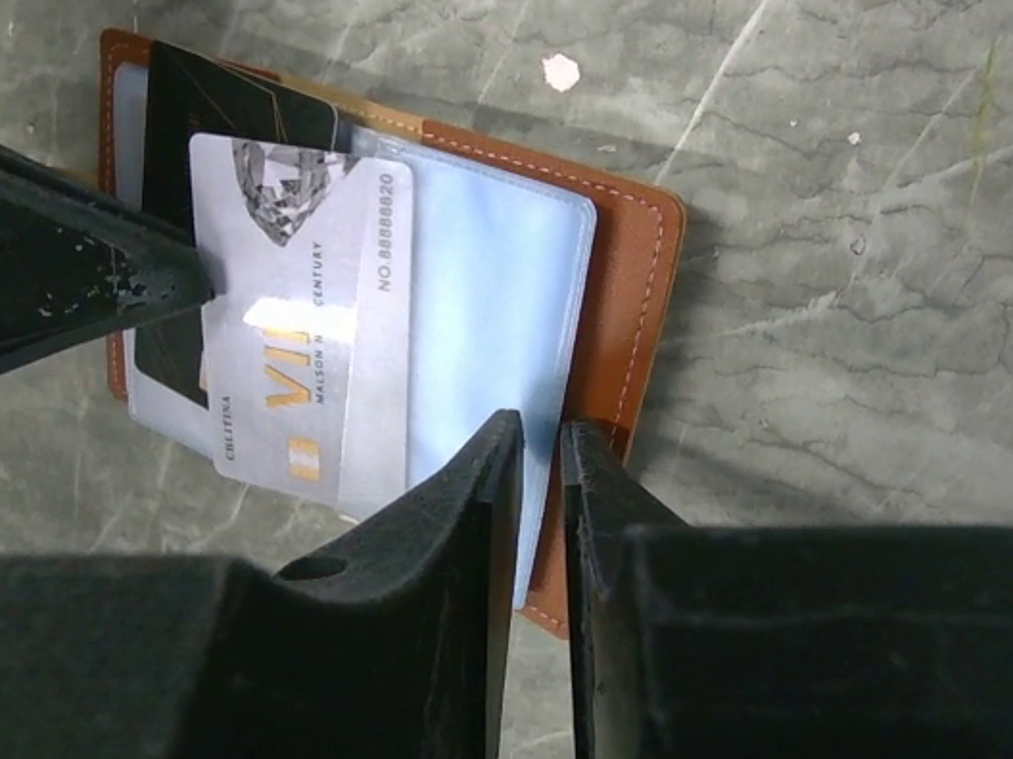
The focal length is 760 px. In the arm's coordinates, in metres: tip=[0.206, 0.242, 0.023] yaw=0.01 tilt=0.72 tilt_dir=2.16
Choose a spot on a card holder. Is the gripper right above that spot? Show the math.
Card holder: at (636, 252)
Going straight down, the gripper lands at: (557, 421)
Gap right in the picture ≈ 0.014 m
Gap up in the picture ≈ 0.035 m
Picture right, in the arm's axes = (cos(yaw), sin(yaw)) = (cos(0.01), sin(0.01)) = (1.000, 0.010)
Picture up, in the arm's axes = (-sin(yaw), cos(yaw)) = (-0.010, 1.000)
Move = gap right × picture right + gap up × picture up = 0.014 × (1.000, 0.010) + 0.035 × (-0.010, 1.000) = (0.014, 0.035) m
Goal = tip + move = (0.206, 0.242) + (0.014, 0.035) = (0.220, 0.277) m
Distance to move = √(0.014² + 0.035²) = 0.038 m
Lined up (within 0.02 m)? 0.038 ≥ 0.02, so no
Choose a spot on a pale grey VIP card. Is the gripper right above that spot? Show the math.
Pale grey VIP card: at (281, 213)
Going straight down, the gripper lands at: (557, 421)
Gap right in the picture ≈ -0.064 m
Gap up in the picture ≈ 0.038 m
Picture right, in the arm's axes = (cos(yaw), sin(yaw)) = (cos(0.01), sin(0.01)) = (1.000, 0.010)
Picture up, in the arm's axes = (-sin(yaw), cos(yaw)) = (-0.010, 1.000)
Move = gap right × picture right + gap up × picture up = -0.064 × (1.000, 0.010) + 0.038 × (-0.010, 1.000) = (-0.064, 0.037) m
Goal = tip + move = (0.206, 0.242) + (-0.064, 0.037) = (0.142, 0.279) m
Distance to move = √((-0.064)² + 0.037²) = 0.074 m
Lined up (within 0.02 m)? 0.074 ≥ 0.02, so no
